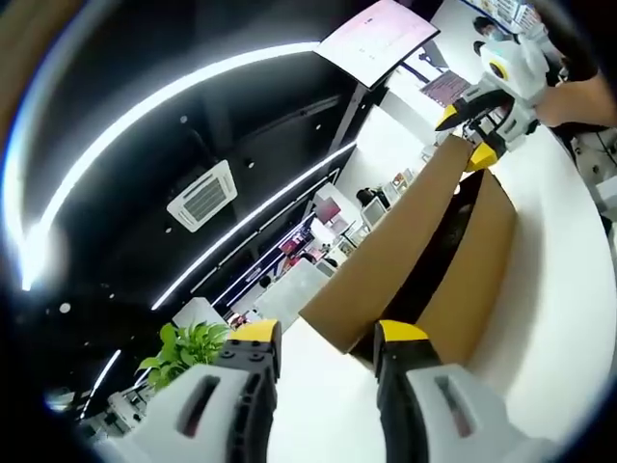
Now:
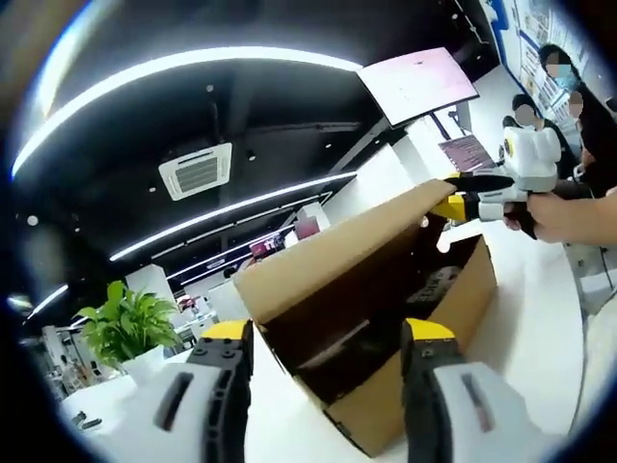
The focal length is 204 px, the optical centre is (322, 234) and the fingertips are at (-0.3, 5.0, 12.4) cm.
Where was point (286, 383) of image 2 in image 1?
[346, 361]
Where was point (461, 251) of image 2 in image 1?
[470, 189]
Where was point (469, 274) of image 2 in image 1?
[482, 209]
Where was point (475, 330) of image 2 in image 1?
[506, 261]
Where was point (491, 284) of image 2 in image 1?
[509, 211]
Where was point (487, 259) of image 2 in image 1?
[498, 188]
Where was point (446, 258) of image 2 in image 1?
[460, 198]
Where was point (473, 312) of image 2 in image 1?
[499, 243]
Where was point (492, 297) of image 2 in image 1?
[514, 224]
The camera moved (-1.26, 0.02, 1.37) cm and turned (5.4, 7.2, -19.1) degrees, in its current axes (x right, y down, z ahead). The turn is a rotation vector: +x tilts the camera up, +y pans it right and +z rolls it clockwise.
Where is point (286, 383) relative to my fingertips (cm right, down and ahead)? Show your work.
Same point in image 1: (346, 361)
Lens distortion: too large to triangulate
Depth ≈ 27.6 cm
Right of the camera ≈ -6.2 cm
Down from the camera ≈ 25.5 cm
Offset = (right, down, depth) − fingertips = (-6.2, 25.5, 27.6) − (-0.3, 5.0, 12.4) = (-5.9, 20.5, 15.2) cm
Would closing now pinch that exact spot? no
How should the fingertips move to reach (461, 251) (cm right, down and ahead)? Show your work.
Same point in image 1: (470, 189)
Lens distortion: too large to triangulate
Depth ≈ 26.2 cm
Right of the camera ≈ 21.5 cm
Down from the camera ≈ 2.6 cm
Offset = (right, down, depth) − fingertips = (21.5, 2.6, 26.2) − (-0.3, 5.0, 12.4) = (21.8, -2.4, 13.8) cm
Would closing now pinch that exact spot? no
